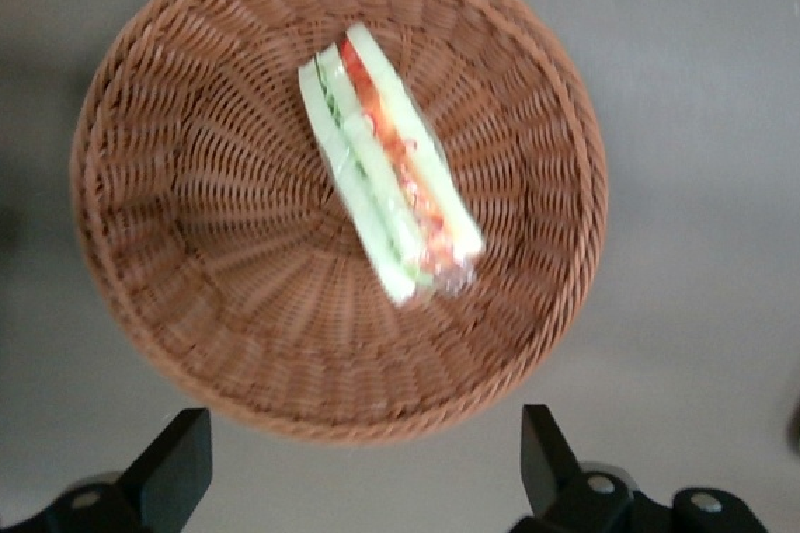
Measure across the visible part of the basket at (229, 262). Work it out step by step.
Actual span ≈ 28.7 cm
Opposite edges: (73, 186), (605, 186)
Span in the image = 605 − 73 = 532 px
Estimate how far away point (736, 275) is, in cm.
38.7
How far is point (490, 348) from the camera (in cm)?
34.4
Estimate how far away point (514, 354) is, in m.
0.332
